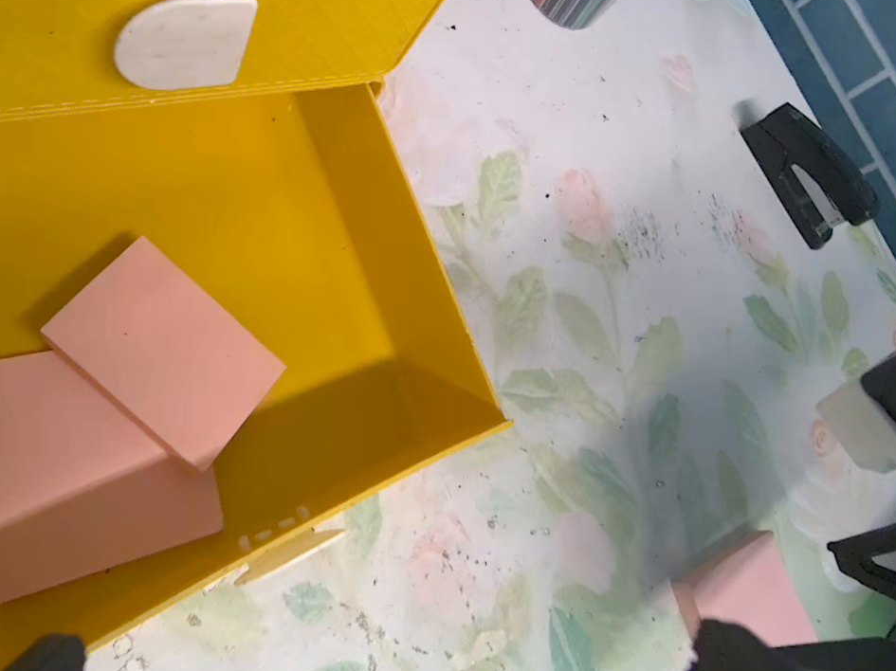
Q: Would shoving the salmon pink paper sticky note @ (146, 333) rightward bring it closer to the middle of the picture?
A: yes
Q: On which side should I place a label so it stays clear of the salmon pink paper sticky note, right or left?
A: right
